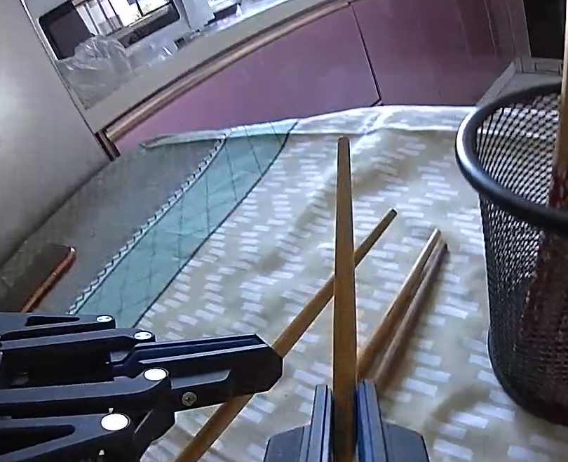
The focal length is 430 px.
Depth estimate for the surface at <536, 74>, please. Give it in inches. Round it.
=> 78 in
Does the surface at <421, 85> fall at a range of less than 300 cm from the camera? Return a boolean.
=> true
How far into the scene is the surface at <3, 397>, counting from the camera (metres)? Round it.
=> 0.10 m
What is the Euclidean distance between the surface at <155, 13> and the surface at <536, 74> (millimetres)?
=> 2037 mm
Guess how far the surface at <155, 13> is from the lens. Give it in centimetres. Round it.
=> 83 cm
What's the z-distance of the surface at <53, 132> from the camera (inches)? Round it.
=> 21 in
